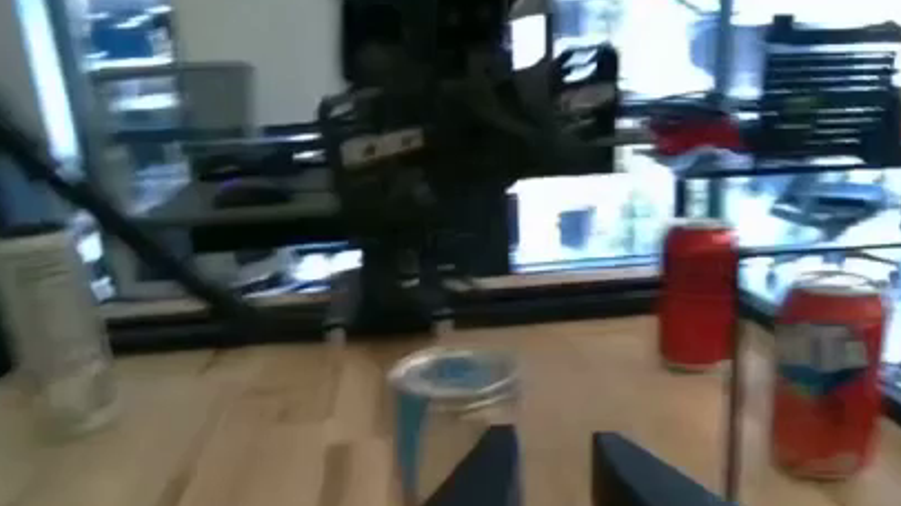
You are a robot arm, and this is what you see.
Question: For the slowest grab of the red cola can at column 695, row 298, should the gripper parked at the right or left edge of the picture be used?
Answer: left

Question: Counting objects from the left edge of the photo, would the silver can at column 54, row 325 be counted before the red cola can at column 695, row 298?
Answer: yes

